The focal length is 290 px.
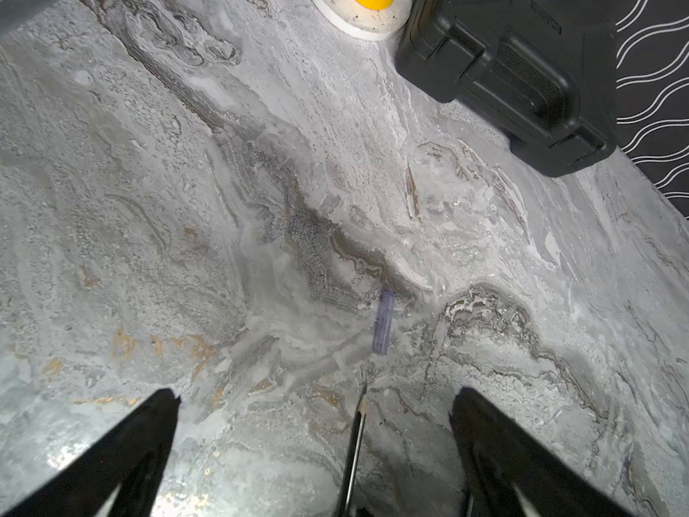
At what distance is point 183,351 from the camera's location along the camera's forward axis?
171 millimetres

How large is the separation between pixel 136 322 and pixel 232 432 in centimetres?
8.6

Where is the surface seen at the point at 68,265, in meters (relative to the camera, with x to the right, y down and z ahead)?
(-0.160, 0.004, 0.152)

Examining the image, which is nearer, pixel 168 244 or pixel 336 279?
pixel 168 244

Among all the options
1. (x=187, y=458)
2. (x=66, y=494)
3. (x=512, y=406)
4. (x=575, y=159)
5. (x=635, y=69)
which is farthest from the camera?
(x=635, y=69)

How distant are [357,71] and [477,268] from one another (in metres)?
0.205

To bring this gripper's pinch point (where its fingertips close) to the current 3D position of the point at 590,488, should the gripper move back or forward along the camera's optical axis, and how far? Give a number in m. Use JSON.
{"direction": "back", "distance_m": 0.032}

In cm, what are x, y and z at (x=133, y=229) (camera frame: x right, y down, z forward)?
(-13.3, -1.7, 16.9)

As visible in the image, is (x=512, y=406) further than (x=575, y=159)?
No

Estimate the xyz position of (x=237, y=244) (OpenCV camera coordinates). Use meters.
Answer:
(-0.076, -0.010, 0.195)

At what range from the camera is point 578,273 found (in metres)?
0.348

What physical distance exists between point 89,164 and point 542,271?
0.402m

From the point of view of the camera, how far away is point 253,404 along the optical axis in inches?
7.25

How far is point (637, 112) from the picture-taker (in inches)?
17.22

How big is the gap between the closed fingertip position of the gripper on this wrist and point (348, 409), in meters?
0.126

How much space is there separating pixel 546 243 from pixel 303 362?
289mm

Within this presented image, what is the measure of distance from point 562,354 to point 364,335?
0.721ft

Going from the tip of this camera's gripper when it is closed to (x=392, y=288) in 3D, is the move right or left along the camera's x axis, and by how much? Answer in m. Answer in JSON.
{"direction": "right", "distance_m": 0.047}

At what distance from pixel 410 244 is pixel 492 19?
0.642ft

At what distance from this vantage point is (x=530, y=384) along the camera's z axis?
0.288 meters

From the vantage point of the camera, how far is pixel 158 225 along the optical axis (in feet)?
0.575

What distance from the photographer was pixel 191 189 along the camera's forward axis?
0.614 ft

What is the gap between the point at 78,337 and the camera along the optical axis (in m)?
0.150

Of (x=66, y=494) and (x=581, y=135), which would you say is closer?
(x=66, y=494)

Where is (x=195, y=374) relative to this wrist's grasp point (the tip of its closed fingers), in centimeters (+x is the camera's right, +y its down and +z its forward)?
(-8.3, 2.1, 7.5)

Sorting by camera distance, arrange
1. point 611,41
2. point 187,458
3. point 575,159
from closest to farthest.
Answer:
point 187,458, point 575,159, point 611,41

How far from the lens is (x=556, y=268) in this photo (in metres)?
0.334
